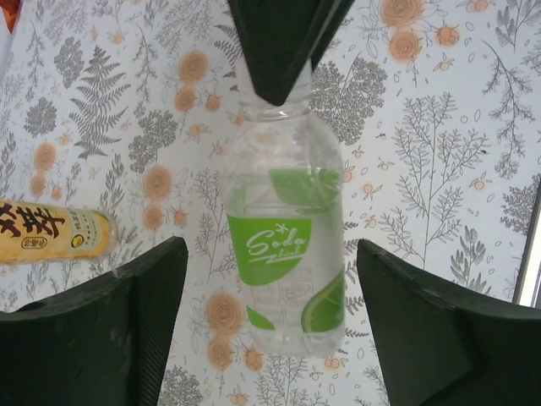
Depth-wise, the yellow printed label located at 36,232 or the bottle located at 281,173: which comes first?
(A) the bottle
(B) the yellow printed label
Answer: A
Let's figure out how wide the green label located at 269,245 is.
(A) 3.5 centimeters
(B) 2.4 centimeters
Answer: A
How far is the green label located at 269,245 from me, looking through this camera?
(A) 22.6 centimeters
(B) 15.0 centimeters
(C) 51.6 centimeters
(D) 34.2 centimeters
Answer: B
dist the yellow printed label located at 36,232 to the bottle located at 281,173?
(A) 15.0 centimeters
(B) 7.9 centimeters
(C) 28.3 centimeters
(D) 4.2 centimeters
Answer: C
